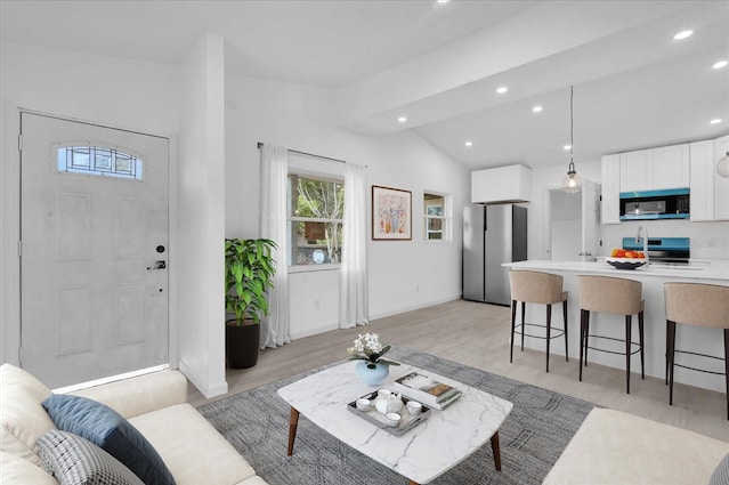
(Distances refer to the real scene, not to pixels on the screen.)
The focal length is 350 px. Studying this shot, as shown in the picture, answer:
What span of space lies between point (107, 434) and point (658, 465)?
1.87m

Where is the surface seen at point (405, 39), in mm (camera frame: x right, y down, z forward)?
(375, -1858, 3236)

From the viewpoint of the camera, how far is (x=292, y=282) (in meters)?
4.28

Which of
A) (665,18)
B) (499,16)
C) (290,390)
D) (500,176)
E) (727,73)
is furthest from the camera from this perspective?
(500,176)

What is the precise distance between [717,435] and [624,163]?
4492mm

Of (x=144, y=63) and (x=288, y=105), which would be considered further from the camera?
(x=288, y=105)

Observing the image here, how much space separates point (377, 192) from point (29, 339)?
13.4 ft

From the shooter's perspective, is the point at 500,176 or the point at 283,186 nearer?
the point at 283,186

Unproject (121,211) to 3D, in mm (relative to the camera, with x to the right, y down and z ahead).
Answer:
(-2097, -265, 3043)

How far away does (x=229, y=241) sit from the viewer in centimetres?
344

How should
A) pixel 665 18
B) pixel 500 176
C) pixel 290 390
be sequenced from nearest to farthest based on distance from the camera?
pixel 290 390, pixel 665 18, pixel 500 176

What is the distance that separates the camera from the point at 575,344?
361 centimetres

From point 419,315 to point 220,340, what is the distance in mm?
3352

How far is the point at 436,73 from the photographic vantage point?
3.44m

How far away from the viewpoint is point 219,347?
2.87 meters

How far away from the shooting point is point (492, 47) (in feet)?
9.93

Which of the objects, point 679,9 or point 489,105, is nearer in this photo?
point 679,9

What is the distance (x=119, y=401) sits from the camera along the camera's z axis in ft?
5.21

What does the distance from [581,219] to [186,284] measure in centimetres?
623

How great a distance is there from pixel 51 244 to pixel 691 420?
4.82 meters

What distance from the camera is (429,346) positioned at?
13.2ft

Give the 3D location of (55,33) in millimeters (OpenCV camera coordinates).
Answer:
(-2242, -1513, 2559)

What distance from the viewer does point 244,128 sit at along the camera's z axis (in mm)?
3847
